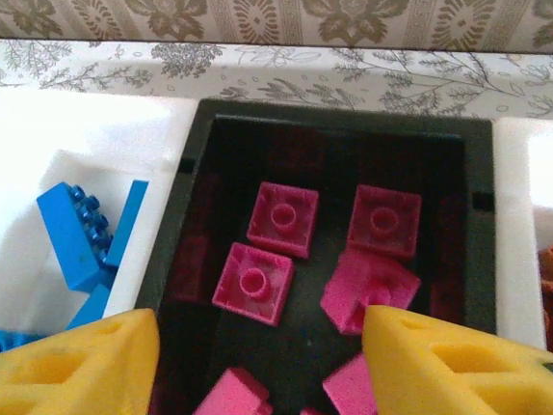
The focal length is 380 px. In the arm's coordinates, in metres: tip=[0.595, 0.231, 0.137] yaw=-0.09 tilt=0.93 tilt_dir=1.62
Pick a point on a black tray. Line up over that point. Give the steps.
Black tray: pixel (330, 116)
Going straight down, the gripper lands at: (299, 352)
Offset right in the picture ~ 0.025 m
Offset up in the picture ~ 0.085 m
Picture right, in the arm's axes = (cos(yaw), sin(yaw)) = (cos(-0.09), sin(-0.09)) = (0.996, -0.090)
Picture up, in the arm's axes = (-sin(yaw), cos(yaw)) = (0.090, 0.996)
Move = offset right * picture right + offset up * picture up = 0.025 * (0.996, -0.090) + 0.085 * (0.090, 0.996) = (0.033, 0.082) m
Goal = tip + move = (0.595, 0.231) + (0.033, 0.082) = (0.628, 0.313) m
Distance to move = sqrt(0.033**2 + 0.082**2) = 0.088 m
Lined up to begin with (within 0.02 m)? 0.088 >= 0.02, so no
